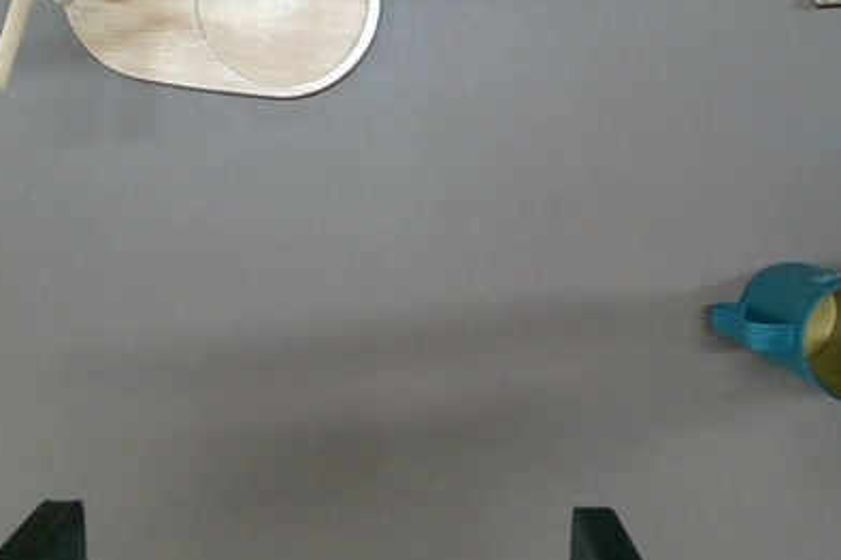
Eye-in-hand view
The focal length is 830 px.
Moving forward 86 centimeters, would the gripper's fingertips go farther than the handle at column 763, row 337? Return a boolean.
true
If the robot's other arm moved the handle into line with this gripper, toward which side of the image would it move it?
left
So, is the cup currently left of my fingers? Return a boolean.
false
